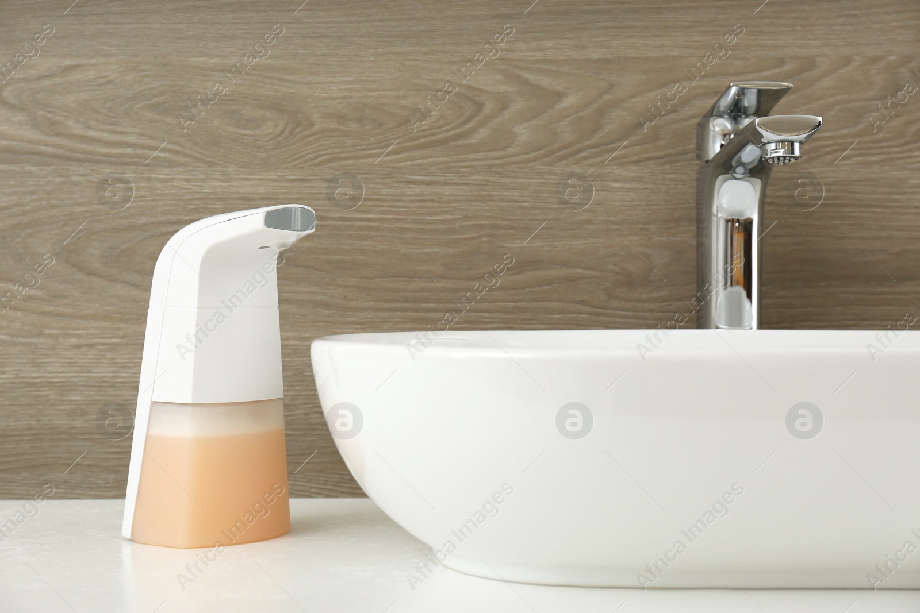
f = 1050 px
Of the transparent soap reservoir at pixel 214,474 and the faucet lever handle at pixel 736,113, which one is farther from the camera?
I think the faucet lever handle.

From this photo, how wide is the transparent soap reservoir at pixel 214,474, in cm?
9.5 centimeters or so.

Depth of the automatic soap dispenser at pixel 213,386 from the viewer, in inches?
23.5 inches or so.

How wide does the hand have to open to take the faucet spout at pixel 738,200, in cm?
Approximately 4.4 centimeters.

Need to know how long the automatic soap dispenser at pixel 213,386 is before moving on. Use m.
Roughly 0.194 meters at its longest.

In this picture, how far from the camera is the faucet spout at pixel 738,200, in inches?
Estimated at 27.6 inches.

